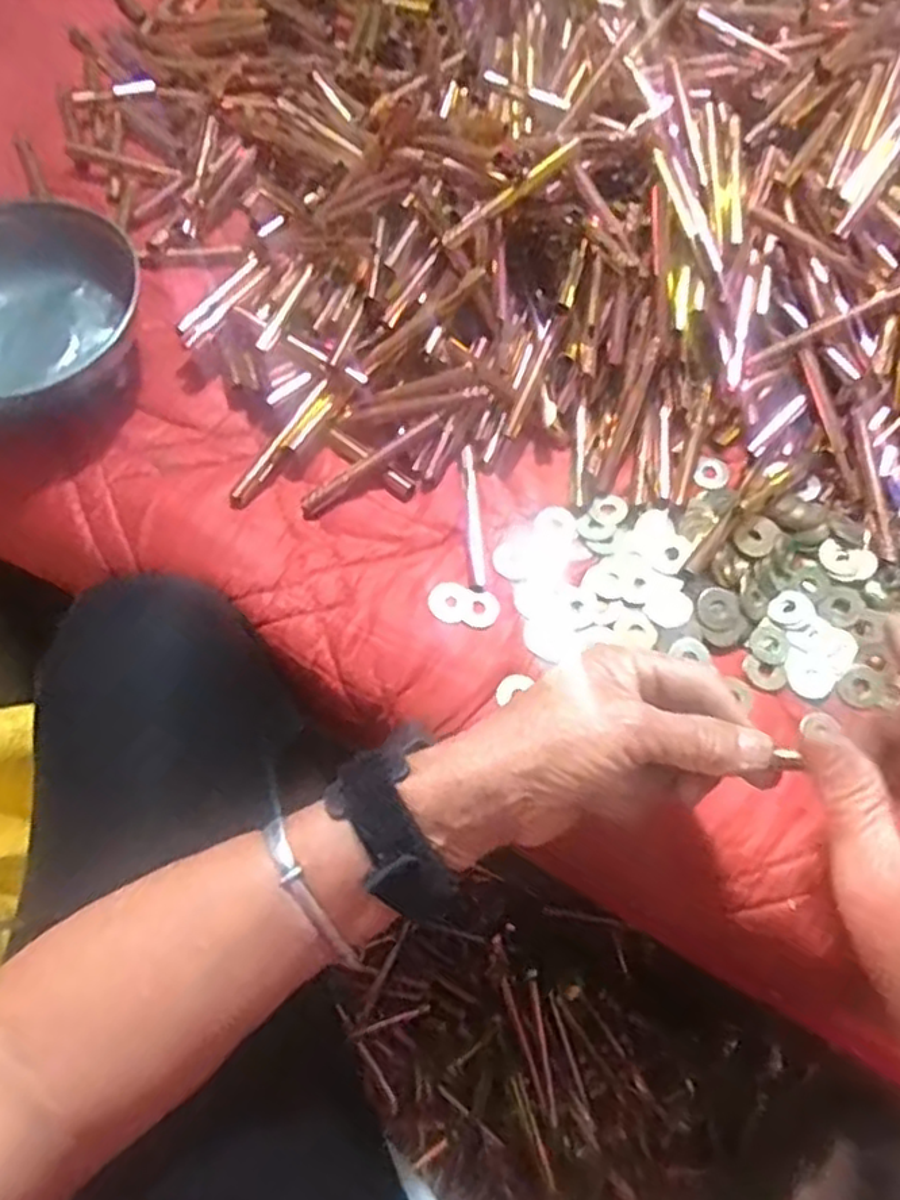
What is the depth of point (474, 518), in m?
0.45
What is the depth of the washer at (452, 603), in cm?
43.3
